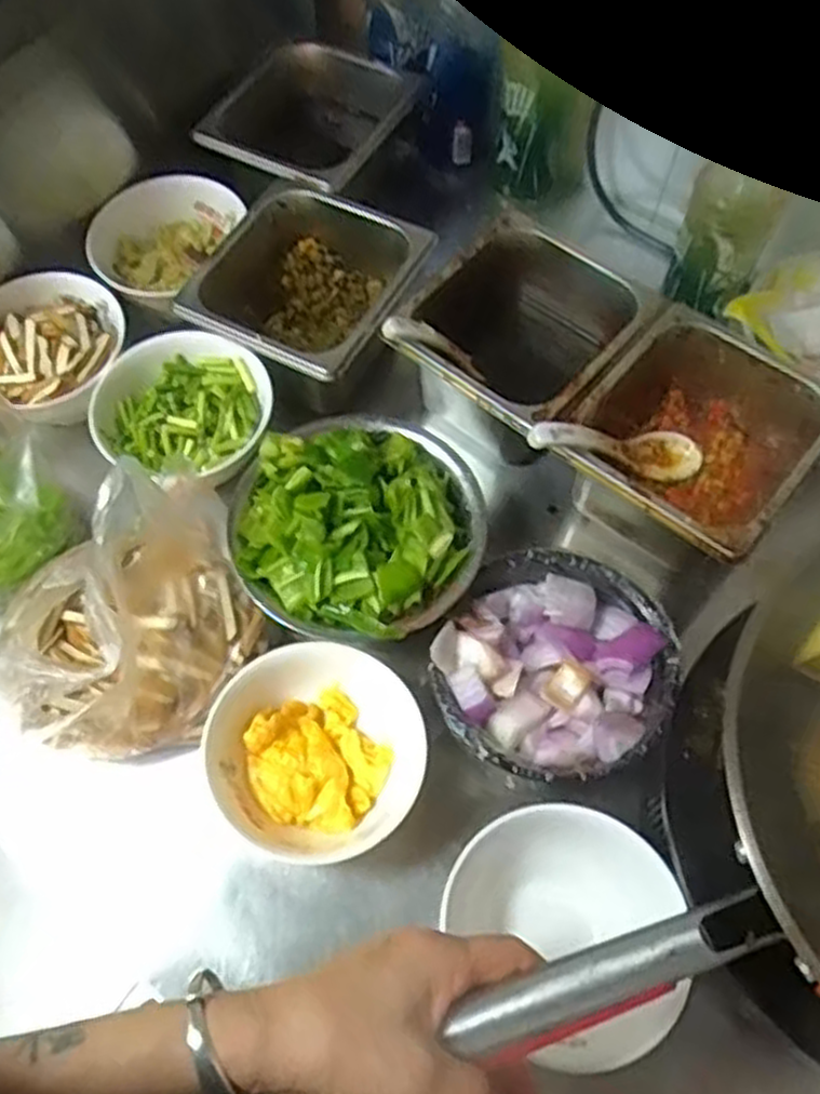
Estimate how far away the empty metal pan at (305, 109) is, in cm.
79.5
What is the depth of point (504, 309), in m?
0.65
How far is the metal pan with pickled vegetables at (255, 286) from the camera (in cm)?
72.3
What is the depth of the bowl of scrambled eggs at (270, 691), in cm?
58.3
